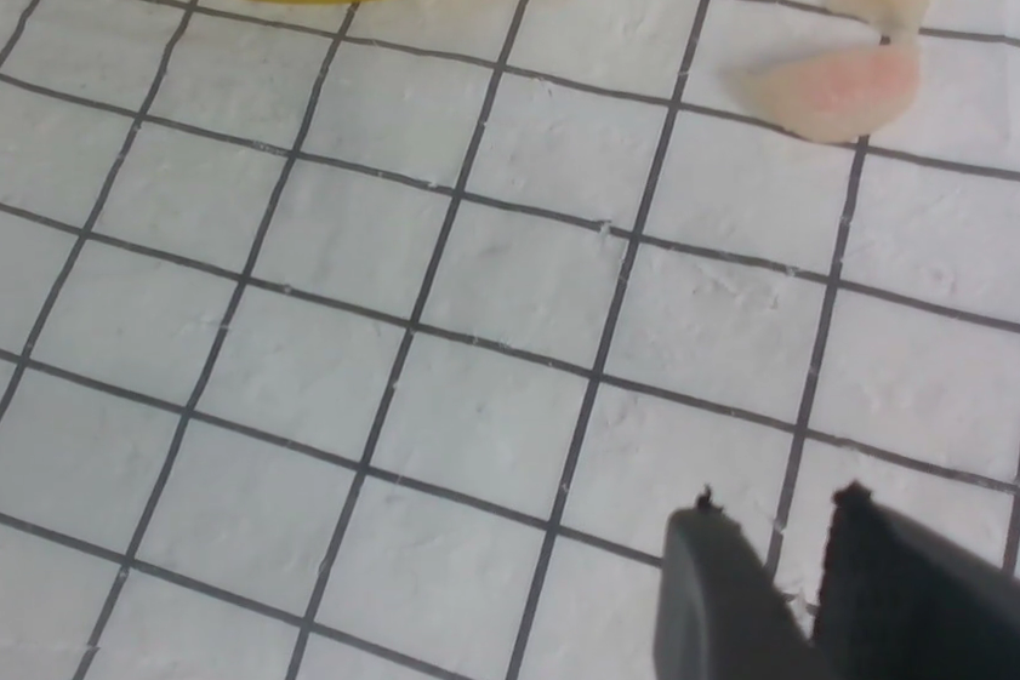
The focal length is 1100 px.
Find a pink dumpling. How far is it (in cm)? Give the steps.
Location: (833, 89)
Edge pixels: (821, 53), (840, 143)
Size in the image = sqrt((840 - 821)^2 + (143 - 53)^2) = 92 px
Physical size: about 2.6 cm
Distance = focal length * physical size / size in the image = 1100 * 2.6 / 92 = 31.1 cm
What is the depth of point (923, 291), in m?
0.27
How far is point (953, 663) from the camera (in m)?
0.08
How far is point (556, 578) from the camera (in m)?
0.26
